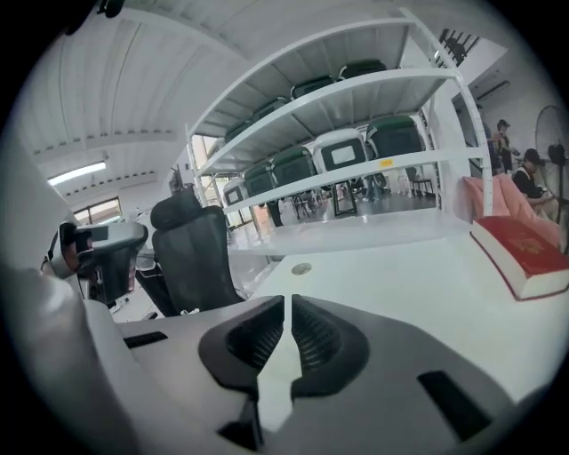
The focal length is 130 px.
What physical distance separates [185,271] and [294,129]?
1218 mm

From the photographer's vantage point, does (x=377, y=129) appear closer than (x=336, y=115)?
Yes

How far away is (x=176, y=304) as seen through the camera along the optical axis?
55.1 centimetres

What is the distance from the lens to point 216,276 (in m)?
0.608

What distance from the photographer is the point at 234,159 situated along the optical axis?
1.196m

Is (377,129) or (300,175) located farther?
(300,175)

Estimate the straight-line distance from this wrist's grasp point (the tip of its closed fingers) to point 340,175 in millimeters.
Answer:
679

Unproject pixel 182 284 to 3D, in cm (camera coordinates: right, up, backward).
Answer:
(-52.5, -28.5, -56.8)

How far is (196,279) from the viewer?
23.09 inches

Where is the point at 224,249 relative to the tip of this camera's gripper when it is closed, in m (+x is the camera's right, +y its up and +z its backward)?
(-0.291, -0.045, -0.522)

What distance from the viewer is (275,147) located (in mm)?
1237

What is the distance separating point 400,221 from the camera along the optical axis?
2.856ft

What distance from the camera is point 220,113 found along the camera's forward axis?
967 mm

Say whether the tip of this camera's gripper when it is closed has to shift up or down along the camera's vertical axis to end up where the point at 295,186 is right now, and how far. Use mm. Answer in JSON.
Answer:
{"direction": "up", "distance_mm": 301}

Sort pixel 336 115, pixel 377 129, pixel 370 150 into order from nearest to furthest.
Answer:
pixel 377 129, pixel 370 150, pixel 336 115

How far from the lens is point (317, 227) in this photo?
4.241 feet

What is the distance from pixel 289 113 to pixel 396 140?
64.1 cm

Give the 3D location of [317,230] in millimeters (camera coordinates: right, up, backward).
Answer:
(293, -12, -1196)

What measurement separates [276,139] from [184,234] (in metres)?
1.024

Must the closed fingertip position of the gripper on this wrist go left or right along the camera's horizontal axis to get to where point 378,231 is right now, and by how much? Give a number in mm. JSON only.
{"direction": "right", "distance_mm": 648}

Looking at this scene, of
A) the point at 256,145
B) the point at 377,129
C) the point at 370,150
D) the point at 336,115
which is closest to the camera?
the point at 377,129

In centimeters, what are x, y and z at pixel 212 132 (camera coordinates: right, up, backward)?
(-82.8, 109.5, -123.3)

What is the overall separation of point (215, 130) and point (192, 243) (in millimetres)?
1356

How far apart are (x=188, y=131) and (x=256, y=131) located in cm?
98.9

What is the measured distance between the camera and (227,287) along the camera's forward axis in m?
0.617

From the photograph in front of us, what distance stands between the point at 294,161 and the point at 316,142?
18.9 centimetres

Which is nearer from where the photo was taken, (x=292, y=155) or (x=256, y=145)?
(x=292, y=155)
